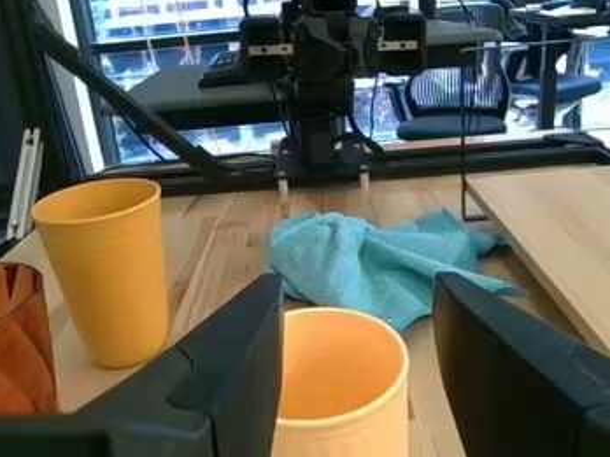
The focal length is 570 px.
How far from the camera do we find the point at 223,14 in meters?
3.383

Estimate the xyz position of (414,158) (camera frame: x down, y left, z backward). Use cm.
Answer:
(-9.9, -15.4, -79.2)

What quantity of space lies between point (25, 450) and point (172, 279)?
51.9 centimetres

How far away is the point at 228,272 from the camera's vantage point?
0.548 metres

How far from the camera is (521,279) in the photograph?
487 millimetres

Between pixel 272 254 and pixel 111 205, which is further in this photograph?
pixel 272 254

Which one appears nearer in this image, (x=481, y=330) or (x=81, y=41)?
(x=481, y=330)

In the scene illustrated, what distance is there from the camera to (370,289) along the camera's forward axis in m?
0.469

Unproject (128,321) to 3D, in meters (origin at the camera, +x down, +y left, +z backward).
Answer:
(0.065, 0.124, -0.405)

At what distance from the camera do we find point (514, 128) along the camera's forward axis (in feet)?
9.623

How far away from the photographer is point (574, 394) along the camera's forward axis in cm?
6.2

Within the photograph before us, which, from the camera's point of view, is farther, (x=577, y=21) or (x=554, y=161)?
(x=577, y=21)

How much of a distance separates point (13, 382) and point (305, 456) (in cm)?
15.7

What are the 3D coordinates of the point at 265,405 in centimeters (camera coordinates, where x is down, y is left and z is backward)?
(2.6, 0.6, -8.5)

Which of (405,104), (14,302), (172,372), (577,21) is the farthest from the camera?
(405,104)

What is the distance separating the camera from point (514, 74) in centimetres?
289.8

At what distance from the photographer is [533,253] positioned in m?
0.440

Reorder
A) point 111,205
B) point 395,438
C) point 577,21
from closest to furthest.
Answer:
point 395,438, point 111,205, point 577,21

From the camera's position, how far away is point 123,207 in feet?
1.382

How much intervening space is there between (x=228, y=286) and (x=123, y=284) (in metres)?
0.144

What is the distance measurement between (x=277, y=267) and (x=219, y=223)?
173mm

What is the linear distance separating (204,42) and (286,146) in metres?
2.868

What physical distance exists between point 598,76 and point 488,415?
359.6 centimetres
